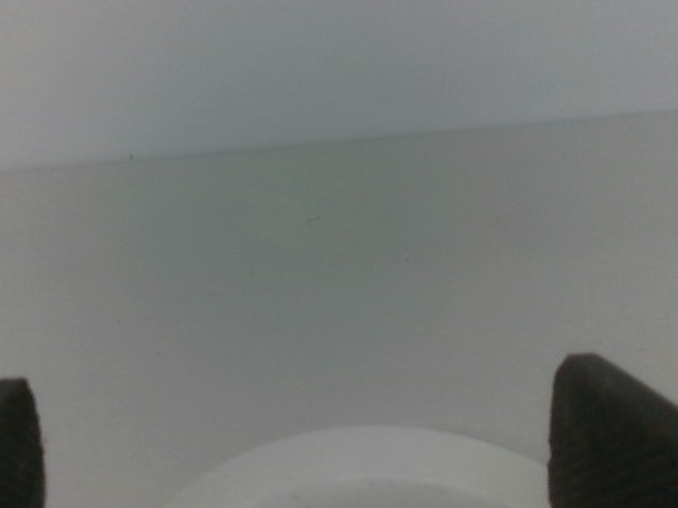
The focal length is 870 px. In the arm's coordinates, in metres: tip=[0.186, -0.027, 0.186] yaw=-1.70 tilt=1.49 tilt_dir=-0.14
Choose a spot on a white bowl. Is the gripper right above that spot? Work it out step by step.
White bowl: at (353, 485)
Spot straight below the gripper: below the picture
Offset right in the picture ~ 0.028 m
Offset up in the picture ~ 0.171 m
Picture right, in the arm's axes = (cos(yaw), sin(yaw)) = (cos(-1.70), sin(-1.70)) = (-0.129, -0.992)
Picture up, in the arm's axes = (-sin(yaw), cos(yaw)) = (0.992, -0.129)
Move = offset right * picture right + offset up * picture up = 0.028 * (-0.129, -0.992) + 0.171 * (0.992, -0.129) = (0.166, -0.050) m
New position = tip + move = (0.186, -0.027) + (0.166, -0.050) = (0.352, -0.077) m
Length of the move = sqrt(0.166**2 + (-0.050)**2) = 0.173 m
Lined up (within 0.02 m)? 0.173 >= 0.02, so no
